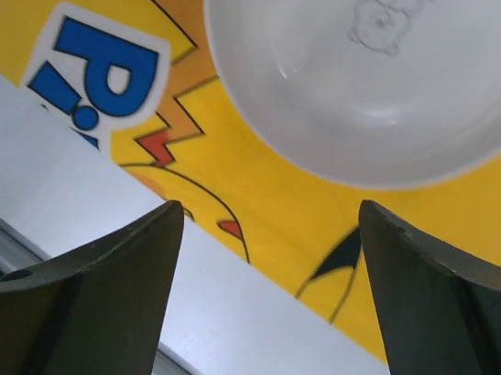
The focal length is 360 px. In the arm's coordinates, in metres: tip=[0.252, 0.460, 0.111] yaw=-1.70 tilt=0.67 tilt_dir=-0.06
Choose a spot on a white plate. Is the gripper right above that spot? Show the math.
White plate: at (387, 59)
Where the gripper would land: (280, 161)
Offset right in the picture ≈ 0.063 m
Offset up in the picture ≈ 0.064 m
Picture right, in the arm's axes = (cos(yaw), sin(yaw)) = (cos(-1.70), sin(-1.70)) = (-0.129, -0.992)
Picture up, in the arm's axes = (-sin(yaw), cos(yaw)) = (0.992, -0.129)
Move = offset right × picture right + offset up × picture up = 0.063 × (-0.129, -0.992) + 0.064 × (0.992, -0.129) = (0.055, -0.071) m
Goal = tip + move = (0.252, 0.460) + (0.055, -0.071) = (0.307, 0.389) m
Distance to move = √(0.055² + (-0.071)²) = 0.090 m
Lined up (within 0.02 m)? 0.090 ≥ 0.02, so no
